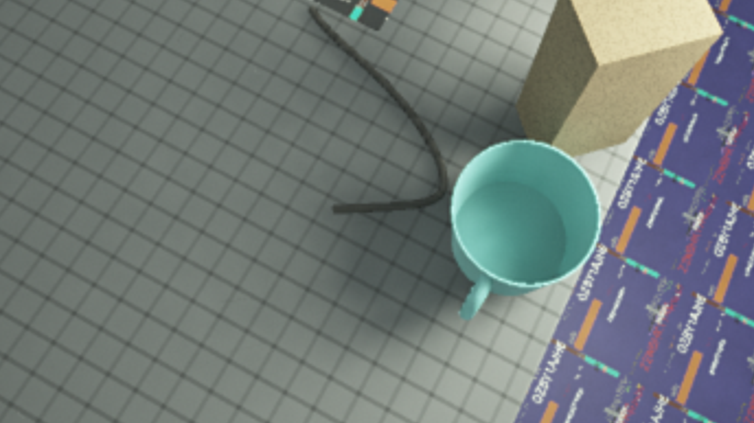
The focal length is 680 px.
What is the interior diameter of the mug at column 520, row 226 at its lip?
approximately 95 millimeters
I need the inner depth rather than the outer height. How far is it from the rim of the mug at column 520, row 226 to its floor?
approximately 74 millimeters
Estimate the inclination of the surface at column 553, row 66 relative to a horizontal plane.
approximately 90 degrees
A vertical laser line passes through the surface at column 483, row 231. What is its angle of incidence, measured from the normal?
approximately 0 degrees
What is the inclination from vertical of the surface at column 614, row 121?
approximately 0 degrees
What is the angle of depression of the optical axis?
approximately 75 degrees
